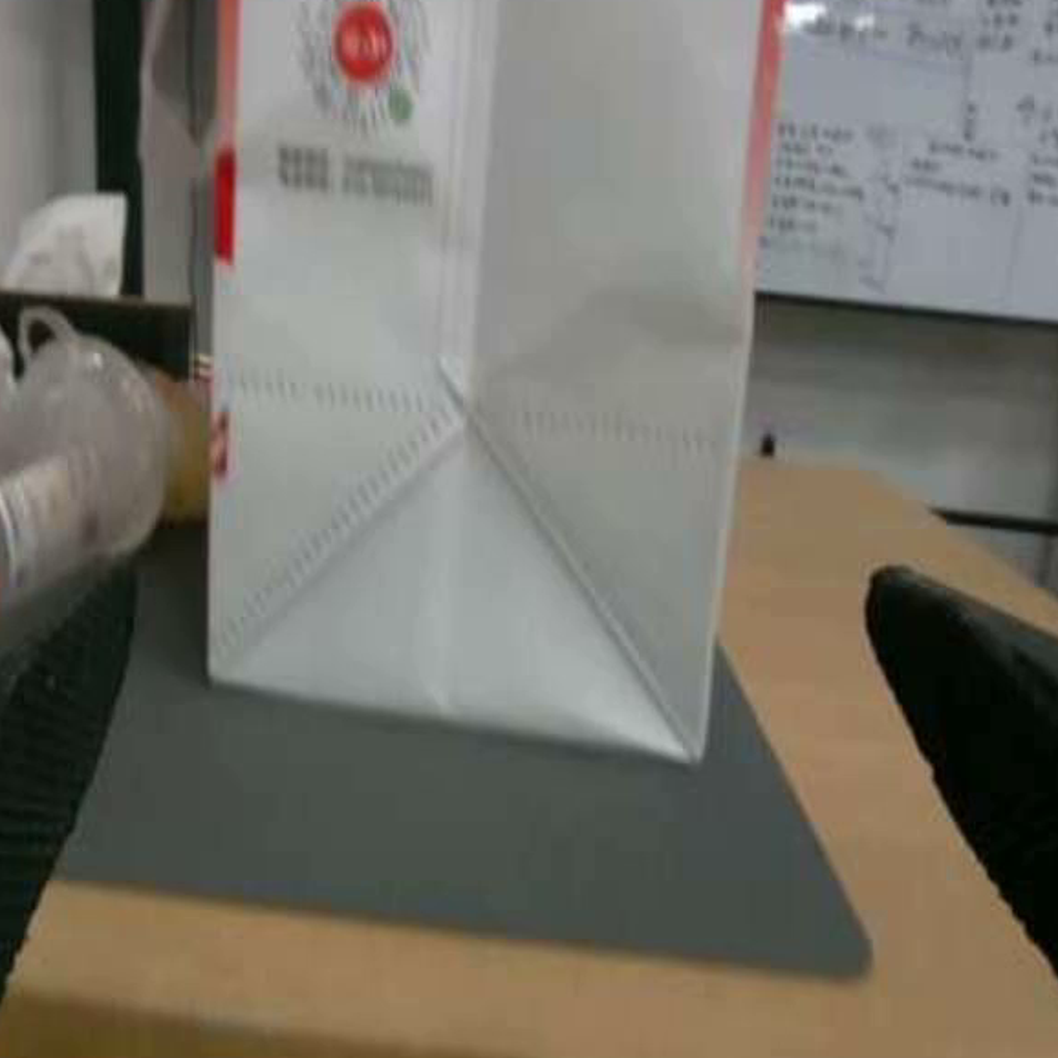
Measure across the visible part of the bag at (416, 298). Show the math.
Real size ≈ 18.5 cm
Edge pixels: (215, 284), (748, 323)
Apparent size = √((748 − 215)² + (323 − 284)²) = 534 px
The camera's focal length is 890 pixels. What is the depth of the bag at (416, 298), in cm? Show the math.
Distance = focal length × real size ÷ apparent size = 890 × 18.5 ÷ 534 = 30.8 cm
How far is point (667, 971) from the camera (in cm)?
21.8
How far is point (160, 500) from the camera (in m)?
0.451
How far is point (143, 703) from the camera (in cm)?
32.5
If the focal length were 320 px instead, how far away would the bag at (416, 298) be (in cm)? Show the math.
Distance = focal length × real size ÷ apparent size = 320 × 18.5 ÷ 534 = 11.1 cm
